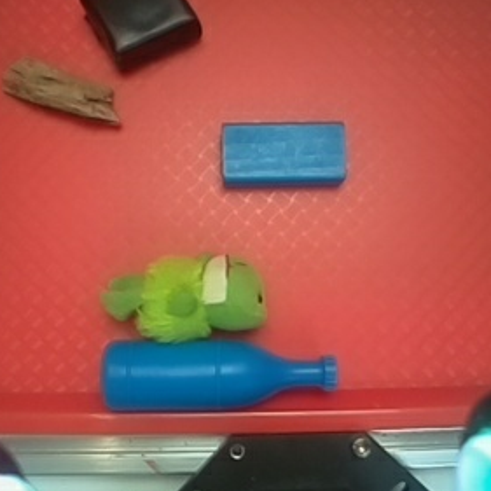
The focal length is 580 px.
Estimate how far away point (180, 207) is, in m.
0.298
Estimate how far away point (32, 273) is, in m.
0.294
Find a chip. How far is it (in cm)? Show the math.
Position in the image: (63, 89)
Endpoints: (6, 72), (113, 108)
Span in the image = √((113 - 6)² + (108 - 72)²) = 113 px
Physical span ≈ 6.1 cm
Distance = focal length · physical span / span in the image = 580 · 6.1 / 113 = 31.3 cm
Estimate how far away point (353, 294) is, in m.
0.293
